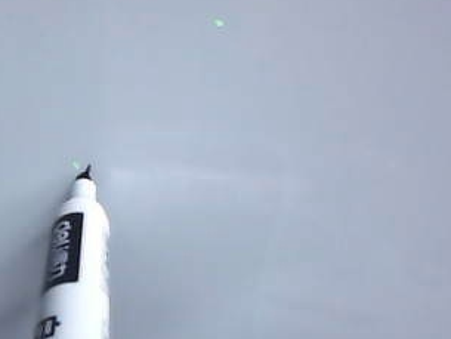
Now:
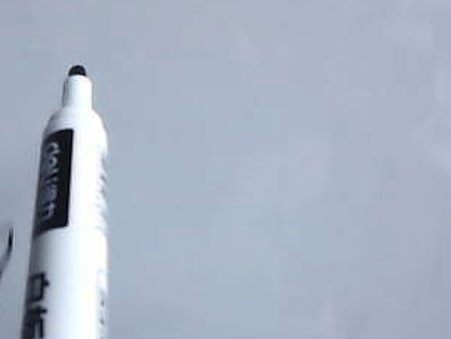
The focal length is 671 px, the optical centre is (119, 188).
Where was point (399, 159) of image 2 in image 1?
out of view
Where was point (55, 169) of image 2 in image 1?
moved
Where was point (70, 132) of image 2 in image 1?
moved
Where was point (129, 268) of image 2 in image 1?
out of view
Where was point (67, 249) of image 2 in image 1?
moved
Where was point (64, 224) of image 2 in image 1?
moved
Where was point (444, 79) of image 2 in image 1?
out of view
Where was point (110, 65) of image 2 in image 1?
out of view
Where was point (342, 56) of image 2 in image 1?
out of view
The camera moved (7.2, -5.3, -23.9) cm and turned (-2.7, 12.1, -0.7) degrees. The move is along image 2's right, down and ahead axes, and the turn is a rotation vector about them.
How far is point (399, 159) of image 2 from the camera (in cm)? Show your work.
Match in image 1: out of view, so can't triangulate
Estimated depth ≈ 34.1 cm
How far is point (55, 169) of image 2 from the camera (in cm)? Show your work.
Match in image 1: it moved, so can't triangulate
Estimated depth ≈ 13.0 cm
